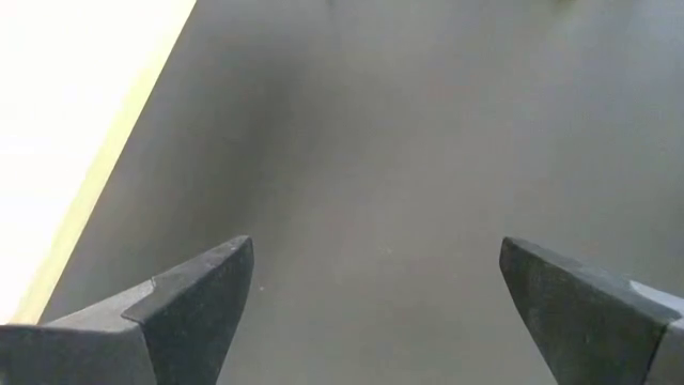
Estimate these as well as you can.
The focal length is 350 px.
Input: How far off is the spot at (426, 104) from the spot at (484, 152) in cm? Use a full sentence.
Output: The Euclidean distance from the spot at (484, 152) to the spot at (426, 104) measures 6.2 cm.
Input: How far off is the spot at (417, 262) from the spot at (553, 41) in cm? Use a full sentence.
Output: The Euclidean distance from the spot at (553, 41) to the spot at (417, 262) measures 22.9 cm.
Input: How far off is the spot at (572, 81) from the spot at (263, 252) in cm? Use a full sentence.
Output: The Euclidean distance from the spot at (263, 252) to the spot at (572, 81) measures 28.9 cm.
Input: depth of the spot at (263, 252)
[cm] Use a full sentence.
Output: The estimated depth of the spot at (263, 252) from the camera is 26.2 cm.
Input: Estimate depth: the spot at (417, 262). [cm] Use a full sentence.
Output: The spot at (417, 262) has a depth from the camera of 25.3 cm.
Input: does the spot at (426, 104) sit further than 17 cm away from the lens
Output: yep
Input: How far back from the lens is the spot at (146, 211) in cm? Use a full sentence.
Output: The spot at (146, 211) appears at a camera distance of 27.8 cm.
Input: Where along the depth axis is the spot at (572, 81), counting from the camera in cm? Use a full sentence.
Output: The spot at (572, 81) lies at roughly 28.7 cm from the camera.
